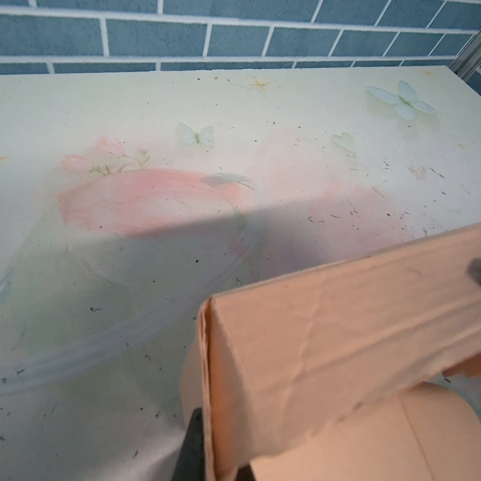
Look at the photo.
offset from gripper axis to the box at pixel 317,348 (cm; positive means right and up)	[+3.1, +3.3]
